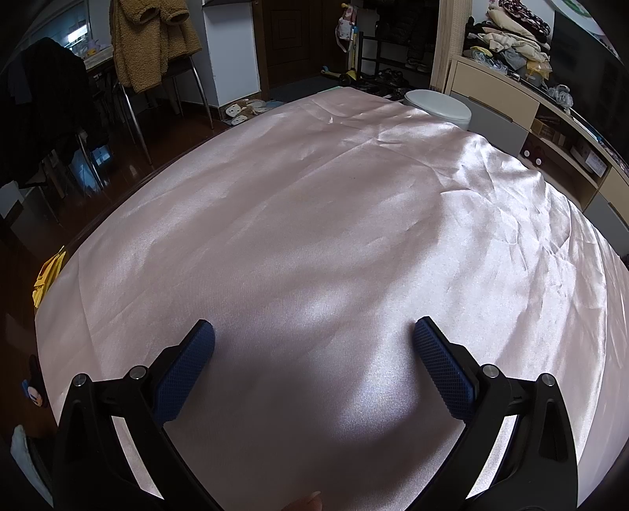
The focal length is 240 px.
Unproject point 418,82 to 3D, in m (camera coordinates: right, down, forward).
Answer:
(0.705, -1.171, 1.235)

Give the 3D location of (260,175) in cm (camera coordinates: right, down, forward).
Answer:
(-4.4, -6.3, 18.4)

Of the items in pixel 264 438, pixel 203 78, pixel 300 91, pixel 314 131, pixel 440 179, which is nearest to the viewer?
pixel 264 438

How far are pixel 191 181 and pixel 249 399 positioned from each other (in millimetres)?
172

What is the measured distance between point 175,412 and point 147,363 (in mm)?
55

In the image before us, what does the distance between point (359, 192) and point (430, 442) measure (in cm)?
16.4

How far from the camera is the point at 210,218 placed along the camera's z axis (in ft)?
0.517

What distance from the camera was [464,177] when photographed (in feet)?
0.619

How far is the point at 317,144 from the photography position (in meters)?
0.211

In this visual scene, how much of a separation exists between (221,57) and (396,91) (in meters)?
1.082

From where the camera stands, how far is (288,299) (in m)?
0.124

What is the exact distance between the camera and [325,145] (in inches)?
8.25

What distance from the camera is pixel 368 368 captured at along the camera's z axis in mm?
102

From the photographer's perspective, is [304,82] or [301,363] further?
[304,82]

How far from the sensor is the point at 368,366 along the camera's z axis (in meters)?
0.103

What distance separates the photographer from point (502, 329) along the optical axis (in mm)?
108

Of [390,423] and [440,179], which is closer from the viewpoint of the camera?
[390,423]

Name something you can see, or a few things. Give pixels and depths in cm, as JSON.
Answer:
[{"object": "pink satin cloth", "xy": [315, 220], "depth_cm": 15.5}]
